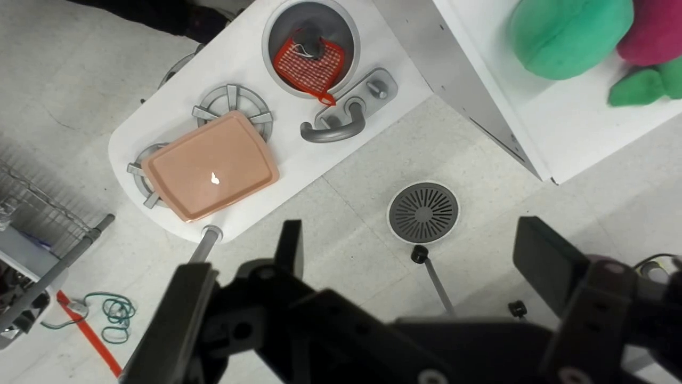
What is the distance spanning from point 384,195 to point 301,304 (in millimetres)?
1186

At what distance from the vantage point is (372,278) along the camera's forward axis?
55.51 inches

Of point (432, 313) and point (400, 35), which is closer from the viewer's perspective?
point (400, 35)

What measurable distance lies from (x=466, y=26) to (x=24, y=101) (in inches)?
52.72

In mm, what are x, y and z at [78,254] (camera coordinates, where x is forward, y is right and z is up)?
(1134, -759, -180)

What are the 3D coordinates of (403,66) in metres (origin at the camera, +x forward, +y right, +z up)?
(0.673, 0.110, 0.217)

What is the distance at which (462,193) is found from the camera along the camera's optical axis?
1266mm

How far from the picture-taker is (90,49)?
108.6cm

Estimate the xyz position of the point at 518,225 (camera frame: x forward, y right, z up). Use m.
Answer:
(0.160, 0.073, -0.014)

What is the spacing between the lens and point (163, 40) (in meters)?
1.076

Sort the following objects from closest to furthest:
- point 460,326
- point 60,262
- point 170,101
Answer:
point 460,326 → point 170,101 → point 60,262

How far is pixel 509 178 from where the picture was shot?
1249 millimetres

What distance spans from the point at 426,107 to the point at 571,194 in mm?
566

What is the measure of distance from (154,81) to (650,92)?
1.153 metres

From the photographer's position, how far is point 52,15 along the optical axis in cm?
105.1

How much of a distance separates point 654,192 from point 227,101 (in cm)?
133.9

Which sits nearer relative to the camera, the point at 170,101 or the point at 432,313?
the point at 170,101

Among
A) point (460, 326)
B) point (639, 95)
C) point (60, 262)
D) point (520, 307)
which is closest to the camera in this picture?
point (460, 326)

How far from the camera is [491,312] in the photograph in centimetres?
145.6

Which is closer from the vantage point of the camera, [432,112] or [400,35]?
[400,35]

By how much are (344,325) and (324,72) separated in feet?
2.107

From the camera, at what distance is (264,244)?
1354mm

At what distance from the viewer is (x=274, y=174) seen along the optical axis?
27.89 inches
